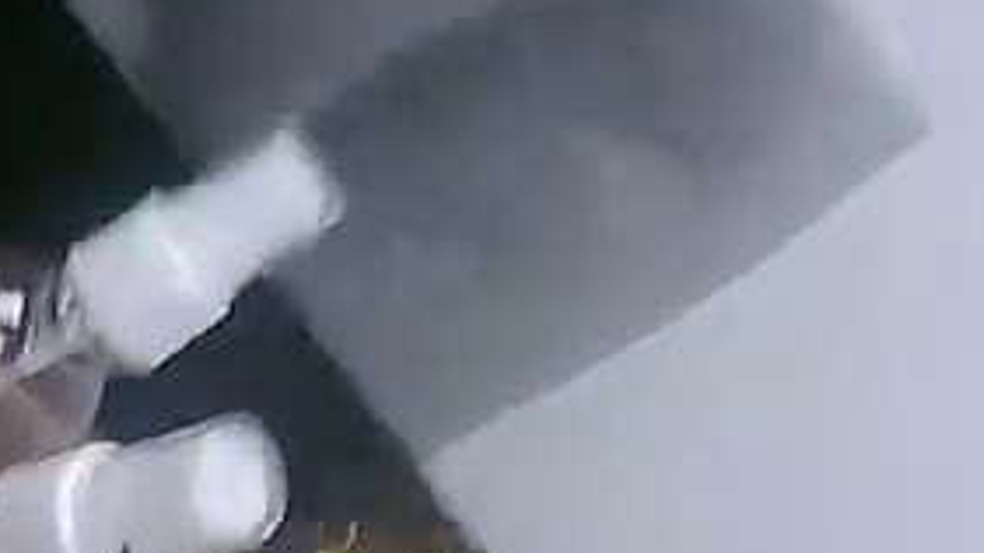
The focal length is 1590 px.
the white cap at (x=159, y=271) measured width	1.9 cm
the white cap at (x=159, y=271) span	4.6 cm
